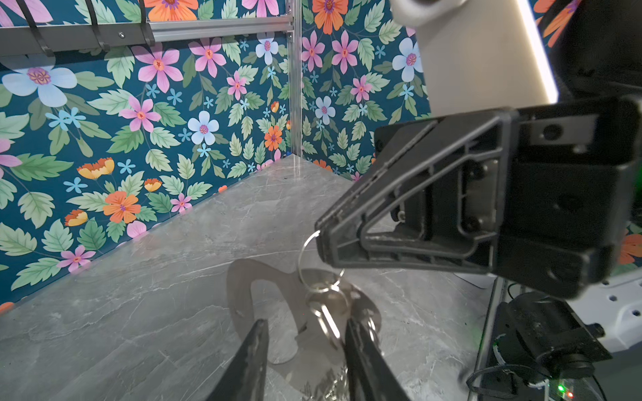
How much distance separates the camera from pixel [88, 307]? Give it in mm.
437

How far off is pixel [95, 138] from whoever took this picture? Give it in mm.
464

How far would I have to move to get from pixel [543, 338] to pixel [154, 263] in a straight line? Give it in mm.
692

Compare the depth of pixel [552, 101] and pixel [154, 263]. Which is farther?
pixel [154, 263]

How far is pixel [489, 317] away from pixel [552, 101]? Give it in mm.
481

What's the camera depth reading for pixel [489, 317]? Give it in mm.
424

